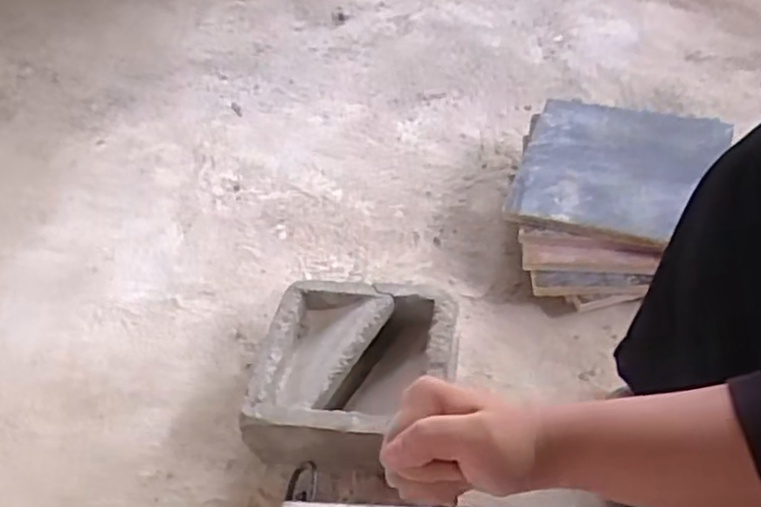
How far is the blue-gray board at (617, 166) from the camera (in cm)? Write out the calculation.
Opposite edges: (533, 116), (722, 153)
Actual size ≈ 25.0 cm
Size in the image = √((722 - 533)² + (153 - 116)²) = 193 px
Focal length ≈ 690 px
Depth = focal length × actual size / size in the image = 690 × 25.0 / 193 = 89.4 cm
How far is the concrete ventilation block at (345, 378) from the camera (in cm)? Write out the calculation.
Opposite edges: (250, 377), (454, 377)
Actual size ≈ 22.6 cm
Size in the image = 454 - 250 = 204 px
Depth = focal length × actual size / size in the image = 690 × 22.6 / 204 = 76.4 cm
